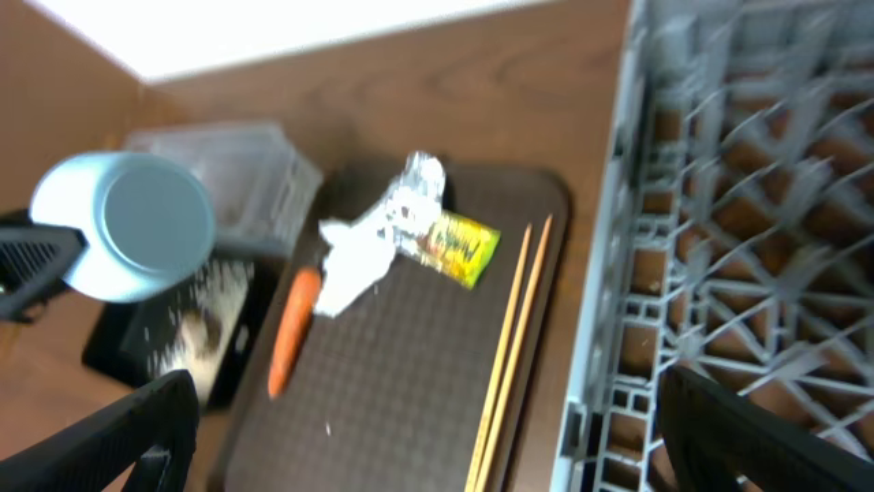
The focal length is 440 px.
Question: so is the carrot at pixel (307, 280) left of the tool tip or what
Write 1 for yes and 0 for no.
Answer: 1

Question: What's the horizontal offset of the thin wooden chopstick at pixel (544, 237) from the tool tip in this view? A rough figure will do.
Answer: Right 0.10 m

